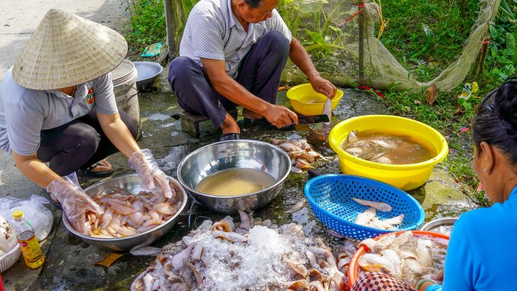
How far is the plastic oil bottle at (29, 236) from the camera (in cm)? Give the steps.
Endpoints: (16, 210), (37, 268)
Physical size ≈ 34.6 cm
Apparent size = √((37 - 16)² + (268 - 210)²) = 62 px
Focal length ≈ 460 px
Depth = focal length × physical size / apparent size = 460 × 34.6 / 62 = 256.7 cm
